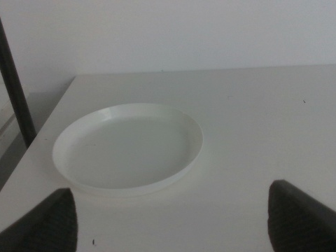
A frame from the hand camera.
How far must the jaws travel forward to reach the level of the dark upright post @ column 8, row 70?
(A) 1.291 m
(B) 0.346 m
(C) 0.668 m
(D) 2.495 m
B
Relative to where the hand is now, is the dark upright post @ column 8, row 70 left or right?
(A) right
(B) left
B
